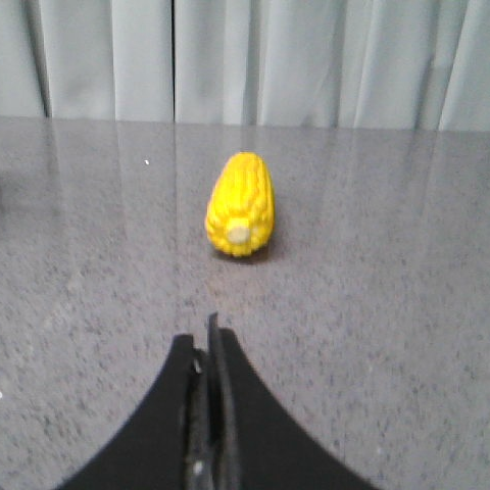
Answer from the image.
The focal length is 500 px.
Along the direction of approach, how far does the corn lie ahead of the tips? Round it. -> About 24 centimeters
Is the corn positioned to the left or right of the gripper in this frame? -> Right
